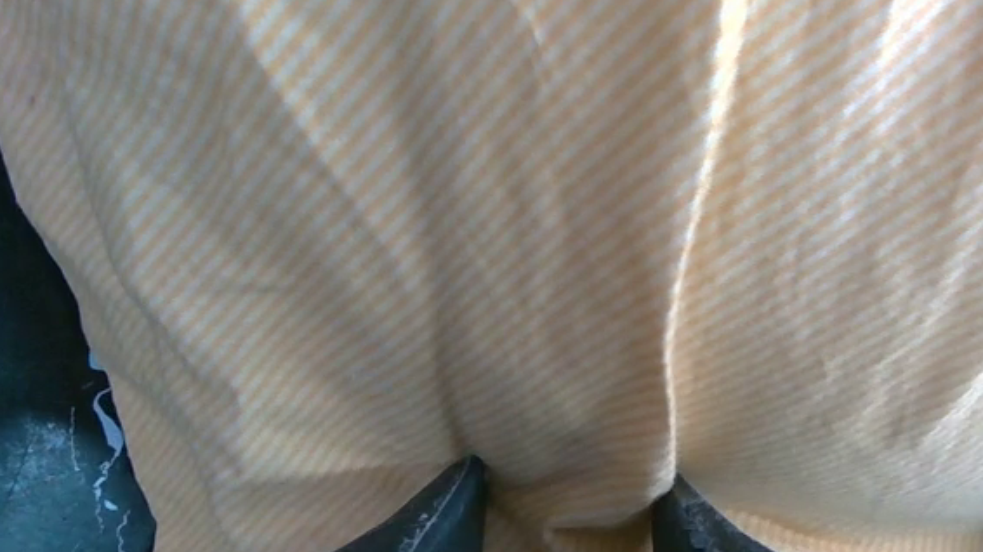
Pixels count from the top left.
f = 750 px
In camera coordinates, the fabric at (834, 240) has a depth of 12 cm.
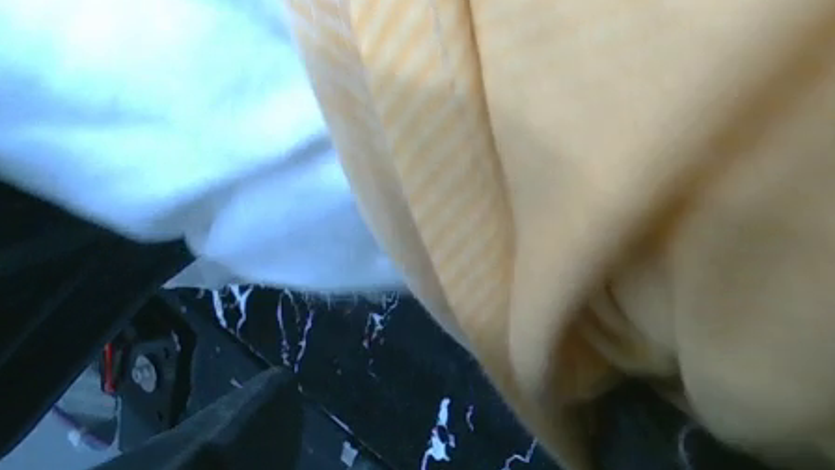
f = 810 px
In camera coordinates, the fabric at (800, 105) has a depth of 8 cm.
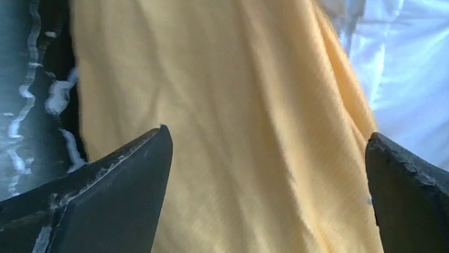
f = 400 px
In camera coordinates, the fabric at (211, 57) has a depth of 19 cm.
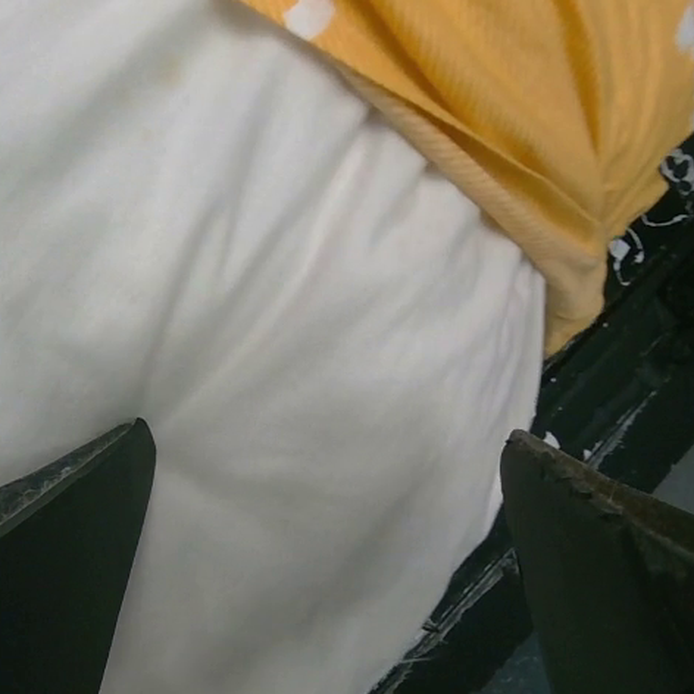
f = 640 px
In camera coordinates, the fabric at (547, 94) has a depth of 18 cm.
